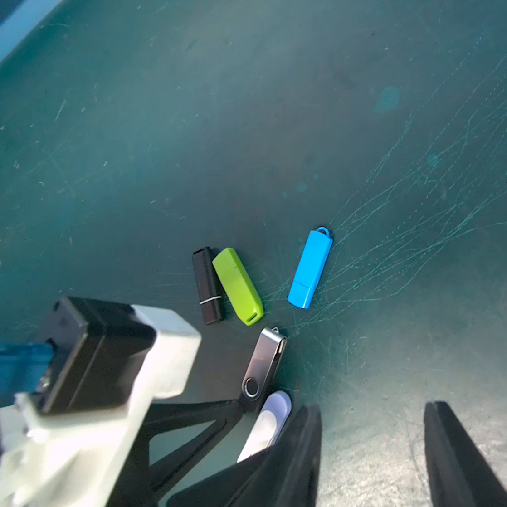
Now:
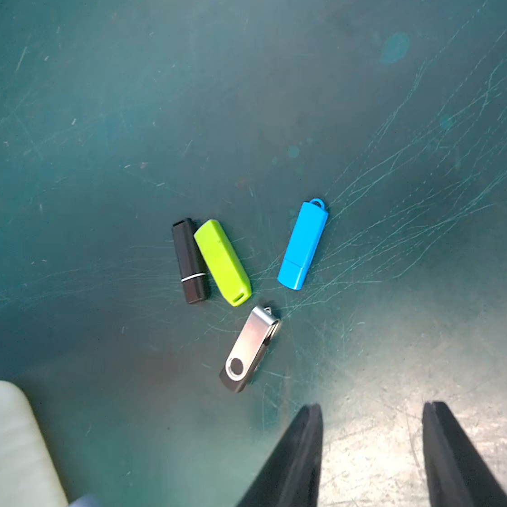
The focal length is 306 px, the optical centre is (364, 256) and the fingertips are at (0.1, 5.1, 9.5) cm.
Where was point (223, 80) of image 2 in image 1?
[240, 127]
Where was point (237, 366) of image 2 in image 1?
[252, 386]
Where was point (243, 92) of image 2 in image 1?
[257, 137]
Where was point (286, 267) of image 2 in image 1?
[295, 288]
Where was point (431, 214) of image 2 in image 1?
[423, 238]
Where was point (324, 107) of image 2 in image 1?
[328, 148]
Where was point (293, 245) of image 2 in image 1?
[301, 269]
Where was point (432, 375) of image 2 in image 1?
[428, 383]
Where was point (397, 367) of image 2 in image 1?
[396, 377]
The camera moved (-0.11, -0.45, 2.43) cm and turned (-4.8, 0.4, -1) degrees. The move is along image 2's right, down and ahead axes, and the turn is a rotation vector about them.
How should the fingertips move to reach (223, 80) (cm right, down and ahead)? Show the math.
Match in image 1: (240, 127)
Lens distortion: small, but non-square pixels can throw off triangulation
Estimated depth ≈ 22.4 cm
Right of the camera ≈ -10.3 cm
Down from the camera ≈ -12.0 cm
Offset = (right, down, depth) - fingertips = (-10.3, -12.0, 22.4) - (0.1, 5.1, 9.5) = (-10.4, -17.1, 12.9) cm
Would closing now pinch that exact spot? no
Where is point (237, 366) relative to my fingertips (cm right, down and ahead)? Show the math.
Match in image 1: (252, 386)
Lens distortion: small, but non-square pixels can throw off triangulation
Estimated depth ≈ 20.5 cm
Right of the camera ≈ -8.5 cm
Down from the camera ≈ 6.9 cm
Offset = (right, down, depth) - fingertips = (-8.5, 6.9, 20.5) - (0.1, 5.1, 9.5) = (-8.6, 1.8, 11.0) cm
Would closing now pinch that exact spot? no
